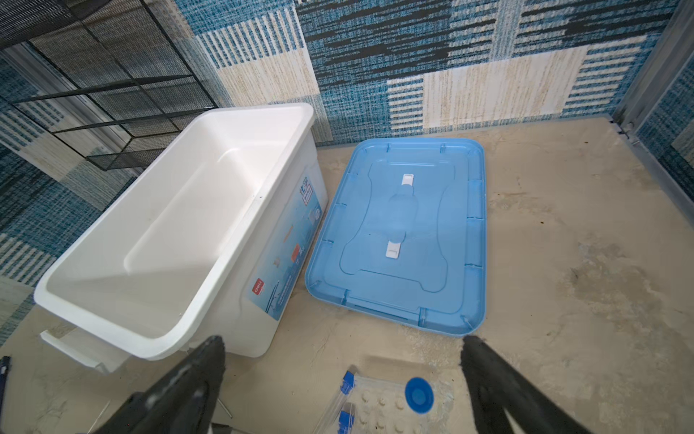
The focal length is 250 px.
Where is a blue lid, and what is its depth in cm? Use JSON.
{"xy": [398, 263], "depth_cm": 36.0}
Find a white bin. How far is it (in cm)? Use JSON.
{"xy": [181, 268], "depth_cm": 39.8}
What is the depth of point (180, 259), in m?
0.395
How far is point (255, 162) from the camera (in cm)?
46.8
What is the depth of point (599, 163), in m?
0.382
